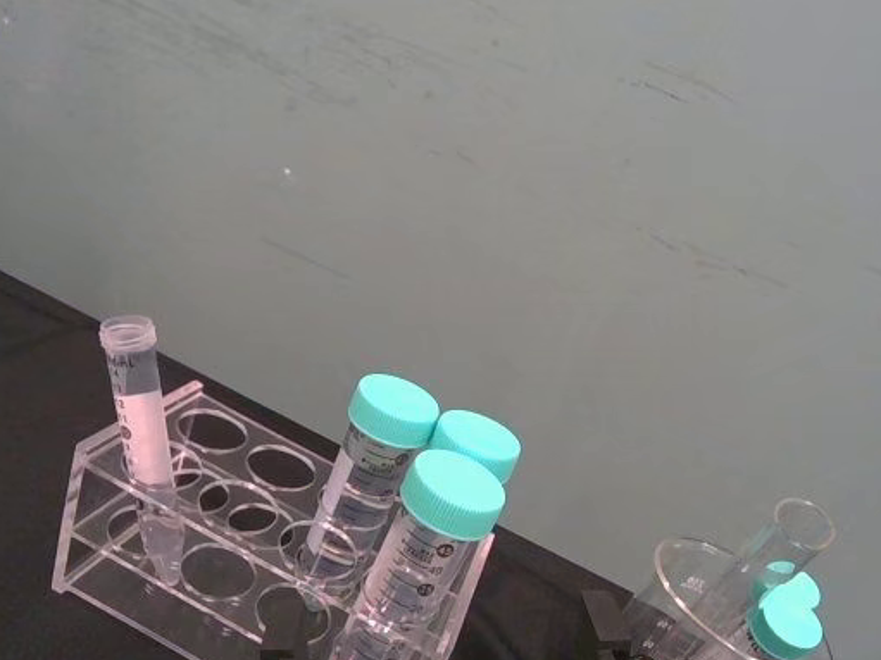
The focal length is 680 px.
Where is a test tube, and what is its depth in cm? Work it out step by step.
Position in the image: (126, 336)
Opposite edges: (125, 455), (167, 446)
Size in the image = sqrt((167 - 125)^2 + (455 - 446)^2) = 43 px
Actual size: about 1.5 cm
Distance from the camera = focal length * actual size / size in the image = 680 * 1.5 / 43 = 23.7 cm
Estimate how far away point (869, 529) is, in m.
0.70
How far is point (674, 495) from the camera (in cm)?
75.8
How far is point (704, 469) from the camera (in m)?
0.73
